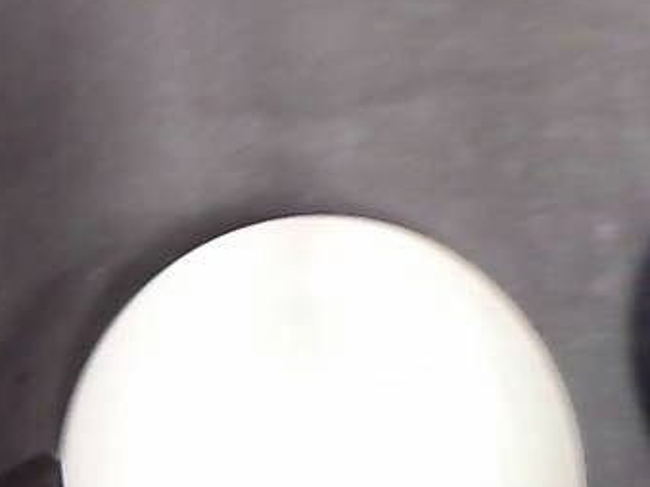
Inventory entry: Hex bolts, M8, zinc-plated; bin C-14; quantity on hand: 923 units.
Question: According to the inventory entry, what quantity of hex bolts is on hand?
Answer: 923 units

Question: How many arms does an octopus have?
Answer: Eight arms

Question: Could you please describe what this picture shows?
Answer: The picture shows a bright white, rounded object resting against a blurry grey surface, with dark shapes partly visible at the left and right edges.

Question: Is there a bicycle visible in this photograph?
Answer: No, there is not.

Question: Tell me how far it is between the white plate seen at (325,466) and the spot at (140,188).
Answer: Straight-line distance, the white plate seen at (325,466) to the spot at (140,188): 13.4 cm.

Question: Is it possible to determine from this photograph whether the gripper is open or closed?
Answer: No, it cannot be determined.

